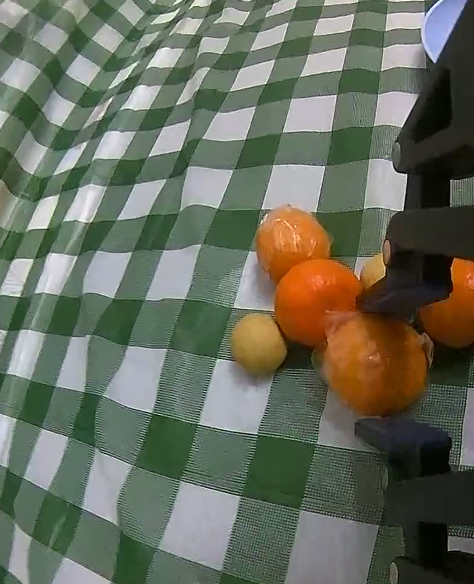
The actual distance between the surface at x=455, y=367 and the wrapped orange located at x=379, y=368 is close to 1.9 inches.
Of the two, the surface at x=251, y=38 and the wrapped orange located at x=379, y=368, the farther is the surface at x=251, y=38.
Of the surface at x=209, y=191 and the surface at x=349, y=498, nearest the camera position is the surface at x=349, y=498.
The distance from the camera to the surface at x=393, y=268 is 4.2 inches.
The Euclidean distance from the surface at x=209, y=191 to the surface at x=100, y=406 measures 5.6 inches.
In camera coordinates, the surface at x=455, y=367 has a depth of 6.4 inches.
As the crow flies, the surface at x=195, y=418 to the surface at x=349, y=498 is 3.2 inches.
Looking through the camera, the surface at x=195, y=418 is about 7.9 inches away.
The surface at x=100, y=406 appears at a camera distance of 9.0 inches.
